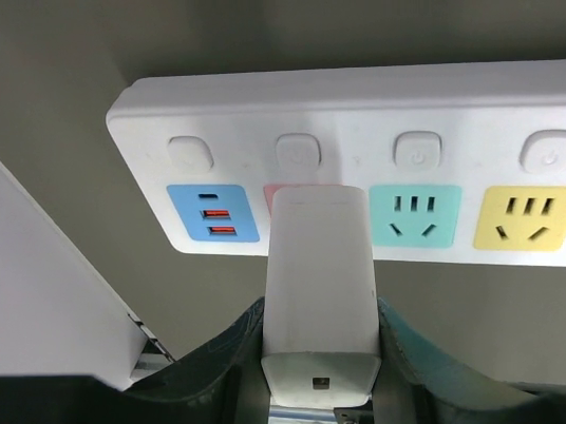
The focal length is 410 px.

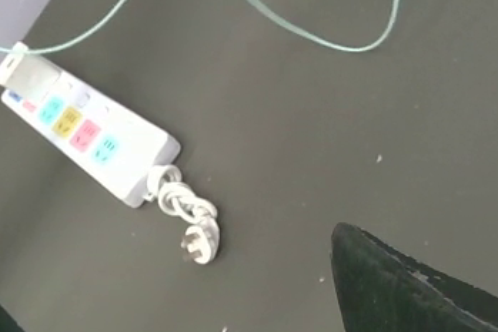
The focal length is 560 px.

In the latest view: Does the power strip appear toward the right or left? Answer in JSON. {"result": "left"}
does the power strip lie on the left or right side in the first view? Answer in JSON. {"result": "right"}
